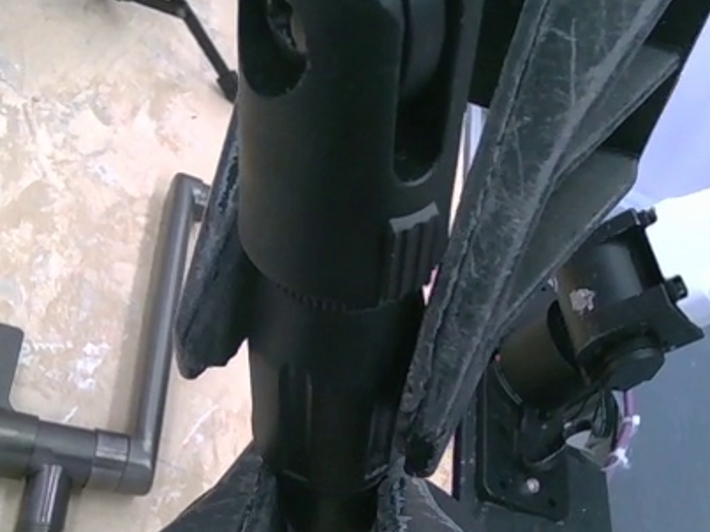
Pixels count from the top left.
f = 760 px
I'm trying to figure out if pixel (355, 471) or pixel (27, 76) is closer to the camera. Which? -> Pixel (355, 471) is closest.
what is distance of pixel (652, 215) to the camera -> Approximately 41.5 centimetres.
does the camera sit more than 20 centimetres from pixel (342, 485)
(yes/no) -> No
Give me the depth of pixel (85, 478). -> The depth is 33.3 centimetres.
